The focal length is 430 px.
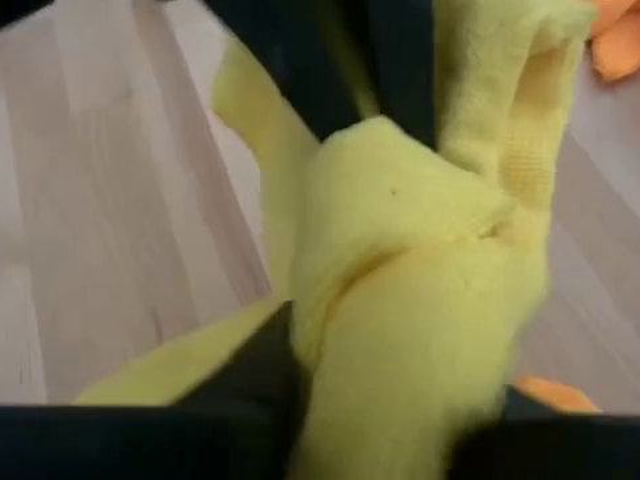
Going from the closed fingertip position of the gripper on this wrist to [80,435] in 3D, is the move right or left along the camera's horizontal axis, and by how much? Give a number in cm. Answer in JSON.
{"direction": "left", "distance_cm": 2.3}

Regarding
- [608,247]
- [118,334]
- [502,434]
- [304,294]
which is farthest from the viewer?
[608,247]

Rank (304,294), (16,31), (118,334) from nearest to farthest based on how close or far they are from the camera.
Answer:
(304,294)
(118,334)
(16,31)

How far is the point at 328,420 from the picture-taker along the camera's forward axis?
6.4cm

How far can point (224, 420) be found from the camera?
35 millimetres

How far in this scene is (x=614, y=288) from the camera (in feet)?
0.87

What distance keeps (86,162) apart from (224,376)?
0.929ft

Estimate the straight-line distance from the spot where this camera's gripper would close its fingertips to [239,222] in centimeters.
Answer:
18.0

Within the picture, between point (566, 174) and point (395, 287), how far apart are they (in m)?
0.28

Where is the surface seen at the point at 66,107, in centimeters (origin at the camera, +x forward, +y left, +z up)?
(31.3, 19.1, 10.0)

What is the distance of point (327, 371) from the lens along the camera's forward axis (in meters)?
0.07

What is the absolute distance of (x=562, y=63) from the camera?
0.10 m

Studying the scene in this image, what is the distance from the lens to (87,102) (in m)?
0.32

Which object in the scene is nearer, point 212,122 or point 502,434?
point 502,434

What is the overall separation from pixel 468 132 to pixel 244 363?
6.1 centimetres

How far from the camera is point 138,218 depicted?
277 millimetres

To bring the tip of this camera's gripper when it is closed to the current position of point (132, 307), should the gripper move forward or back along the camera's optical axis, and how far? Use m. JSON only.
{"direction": "forward", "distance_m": 0.144}

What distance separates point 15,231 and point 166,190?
0.334ft

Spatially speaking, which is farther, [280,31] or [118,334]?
[118,334]

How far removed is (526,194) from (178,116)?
27.5 cm

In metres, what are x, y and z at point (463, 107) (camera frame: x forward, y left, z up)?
(0.087, -0.028, 0.026)

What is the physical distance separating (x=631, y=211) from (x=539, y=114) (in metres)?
0.24

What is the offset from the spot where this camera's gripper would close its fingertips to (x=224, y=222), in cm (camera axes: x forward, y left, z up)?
(16.8, 6.6, 3.1)

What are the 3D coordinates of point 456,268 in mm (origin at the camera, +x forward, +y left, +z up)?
(64, -20, -4)

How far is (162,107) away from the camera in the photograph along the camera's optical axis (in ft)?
1.03

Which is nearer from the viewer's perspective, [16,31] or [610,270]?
[610,270]

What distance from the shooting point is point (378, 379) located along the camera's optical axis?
0.200ft
